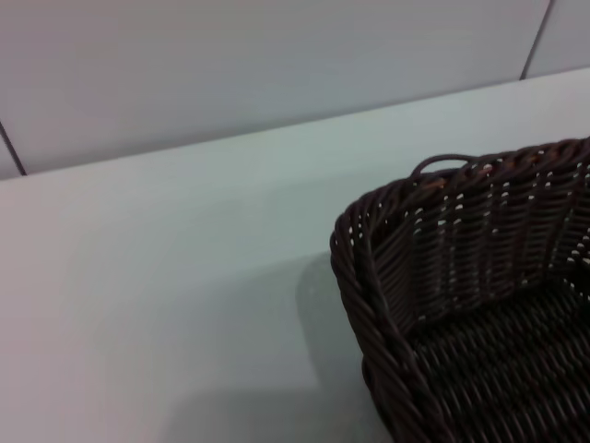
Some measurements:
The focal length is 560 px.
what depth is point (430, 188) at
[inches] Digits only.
13.5
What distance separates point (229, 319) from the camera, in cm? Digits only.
40.0
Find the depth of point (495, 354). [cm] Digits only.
38.1
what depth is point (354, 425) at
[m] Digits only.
0.351
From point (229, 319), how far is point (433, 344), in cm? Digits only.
14.3
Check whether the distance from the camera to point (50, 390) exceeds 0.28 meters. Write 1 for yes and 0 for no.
1
